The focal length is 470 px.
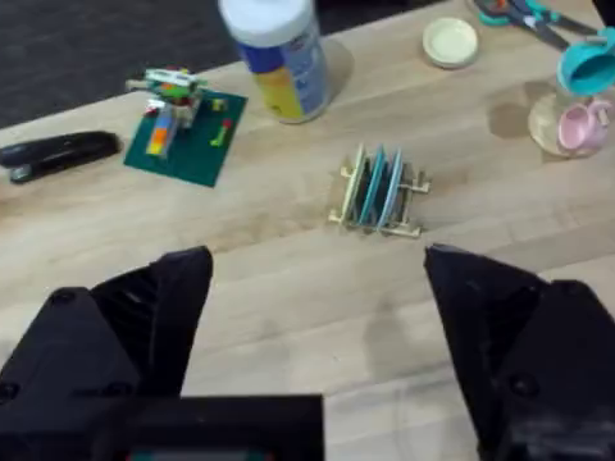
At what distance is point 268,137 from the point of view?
28.58 inches

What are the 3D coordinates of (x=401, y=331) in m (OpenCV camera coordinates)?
(0.124, 0.133, 0.617)

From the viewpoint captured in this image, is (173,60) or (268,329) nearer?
(268,329)

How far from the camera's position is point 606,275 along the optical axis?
1.955 feet

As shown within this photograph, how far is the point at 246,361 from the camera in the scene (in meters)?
0.637

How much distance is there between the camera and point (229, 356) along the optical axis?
64.3 centimetres

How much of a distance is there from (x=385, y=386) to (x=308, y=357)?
0.106 metres

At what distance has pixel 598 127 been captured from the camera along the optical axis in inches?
21.98

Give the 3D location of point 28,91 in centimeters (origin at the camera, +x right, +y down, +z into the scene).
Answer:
(-113.4, -56.7, 191.7)

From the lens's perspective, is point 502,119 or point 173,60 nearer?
point 502,119

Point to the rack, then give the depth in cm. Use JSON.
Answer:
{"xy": [351, 205], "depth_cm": 59.9}

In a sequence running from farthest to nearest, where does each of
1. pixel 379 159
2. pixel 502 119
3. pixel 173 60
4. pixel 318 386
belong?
pixel 173 60, pixel 502 119, pixel 318 386, pixel 379 159

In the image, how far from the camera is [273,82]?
2.012 feet

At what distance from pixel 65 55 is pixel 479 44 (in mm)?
1804

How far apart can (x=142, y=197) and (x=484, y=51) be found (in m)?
0.572

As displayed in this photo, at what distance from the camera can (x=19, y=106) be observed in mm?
1905

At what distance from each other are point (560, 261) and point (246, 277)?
0.423 meters

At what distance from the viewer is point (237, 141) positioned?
0.732 m
